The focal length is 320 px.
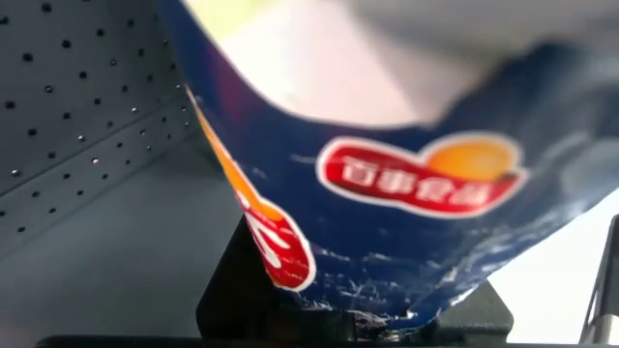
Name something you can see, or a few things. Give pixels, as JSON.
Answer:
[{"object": "blue can", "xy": [407, 193]}]

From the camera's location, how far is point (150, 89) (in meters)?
0.29

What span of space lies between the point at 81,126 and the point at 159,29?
0.10m

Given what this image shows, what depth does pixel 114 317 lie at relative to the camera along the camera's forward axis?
242 millimetres

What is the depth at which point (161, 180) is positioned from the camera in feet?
1.08

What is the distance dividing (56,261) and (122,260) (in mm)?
51

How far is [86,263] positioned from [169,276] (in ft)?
0.23

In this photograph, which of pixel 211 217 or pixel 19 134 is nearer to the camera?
pixel 19 134

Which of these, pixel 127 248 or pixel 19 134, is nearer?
pixel 19 134

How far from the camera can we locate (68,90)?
0.24m

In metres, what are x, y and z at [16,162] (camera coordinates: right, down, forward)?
(-0.214, -0.010, 0.231)

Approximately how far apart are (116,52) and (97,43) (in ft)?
0.05

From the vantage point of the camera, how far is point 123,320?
0.24 meters

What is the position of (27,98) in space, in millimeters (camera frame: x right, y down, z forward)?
(-193, -54, 217)

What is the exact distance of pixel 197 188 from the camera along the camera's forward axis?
32.8 cm

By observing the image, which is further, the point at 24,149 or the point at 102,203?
the point at 102,203

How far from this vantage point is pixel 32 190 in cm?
25.0

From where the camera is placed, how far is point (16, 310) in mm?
237
